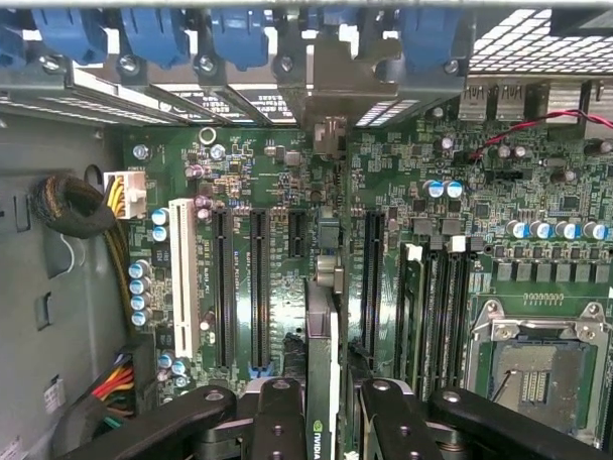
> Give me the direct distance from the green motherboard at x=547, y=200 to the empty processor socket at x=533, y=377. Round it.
Approximately 10 cm.
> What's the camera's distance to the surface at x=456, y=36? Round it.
Approximately 10 cm.
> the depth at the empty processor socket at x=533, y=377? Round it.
Approximately 22 cm.
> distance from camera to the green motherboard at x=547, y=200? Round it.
Approximately 21 cm.
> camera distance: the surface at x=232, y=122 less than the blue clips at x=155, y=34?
No.
